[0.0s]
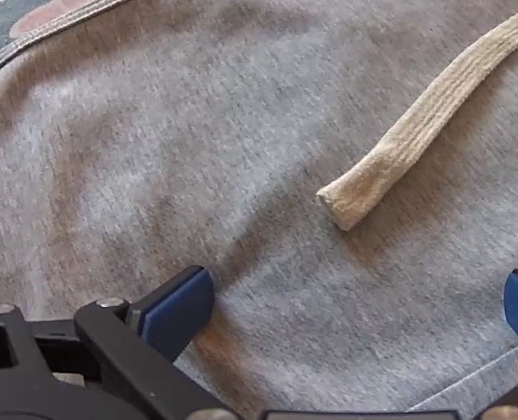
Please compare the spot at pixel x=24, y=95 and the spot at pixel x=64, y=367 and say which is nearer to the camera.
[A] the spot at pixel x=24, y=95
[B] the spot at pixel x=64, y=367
B

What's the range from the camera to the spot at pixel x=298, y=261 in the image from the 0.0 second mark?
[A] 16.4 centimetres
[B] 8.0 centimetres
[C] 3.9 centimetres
A

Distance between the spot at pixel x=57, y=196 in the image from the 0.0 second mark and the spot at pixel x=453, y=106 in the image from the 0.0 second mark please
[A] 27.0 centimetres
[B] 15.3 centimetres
B

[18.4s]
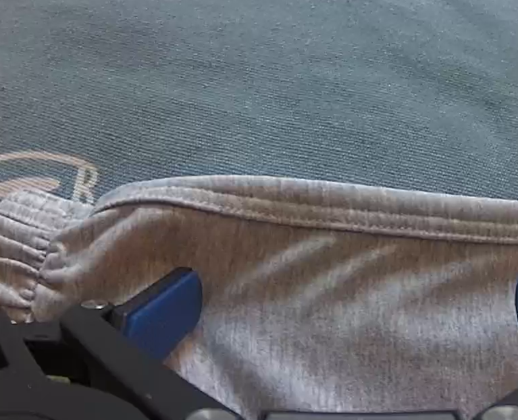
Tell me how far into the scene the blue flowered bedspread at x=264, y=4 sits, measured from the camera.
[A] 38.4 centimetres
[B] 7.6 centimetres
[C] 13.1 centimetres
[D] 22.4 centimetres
D

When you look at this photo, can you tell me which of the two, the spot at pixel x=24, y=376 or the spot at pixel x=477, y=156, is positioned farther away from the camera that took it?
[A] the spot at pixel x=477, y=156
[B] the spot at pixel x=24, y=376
A

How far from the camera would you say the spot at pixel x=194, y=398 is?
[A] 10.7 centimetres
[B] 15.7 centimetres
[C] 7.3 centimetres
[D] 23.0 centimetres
C

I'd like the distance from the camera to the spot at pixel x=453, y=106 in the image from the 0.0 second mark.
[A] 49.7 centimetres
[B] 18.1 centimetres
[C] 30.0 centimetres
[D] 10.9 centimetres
B

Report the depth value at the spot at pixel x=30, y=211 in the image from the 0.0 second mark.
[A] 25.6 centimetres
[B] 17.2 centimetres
B

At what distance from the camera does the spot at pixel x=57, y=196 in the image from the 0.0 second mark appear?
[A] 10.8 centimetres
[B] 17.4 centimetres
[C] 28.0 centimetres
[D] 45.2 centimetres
B

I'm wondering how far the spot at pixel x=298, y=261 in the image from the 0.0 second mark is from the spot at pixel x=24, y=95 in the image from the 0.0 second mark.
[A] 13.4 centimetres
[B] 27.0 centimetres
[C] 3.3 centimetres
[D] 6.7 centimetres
A

